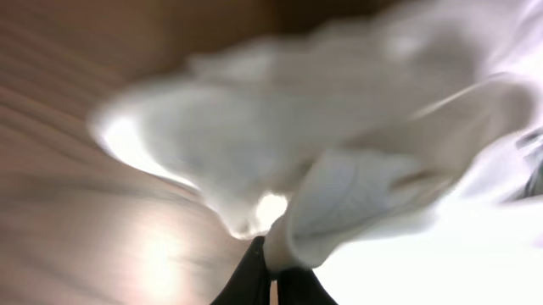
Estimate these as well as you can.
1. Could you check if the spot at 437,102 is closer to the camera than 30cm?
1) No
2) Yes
2
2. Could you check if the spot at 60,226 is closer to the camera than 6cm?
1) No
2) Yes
1
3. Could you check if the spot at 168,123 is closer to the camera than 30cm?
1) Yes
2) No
1
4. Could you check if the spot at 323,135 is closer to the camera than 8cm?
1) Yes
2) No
2
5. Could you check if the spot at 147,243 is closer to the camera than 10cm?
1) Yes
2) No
2
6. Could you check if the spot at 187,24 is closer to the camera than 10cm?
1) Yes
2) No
2
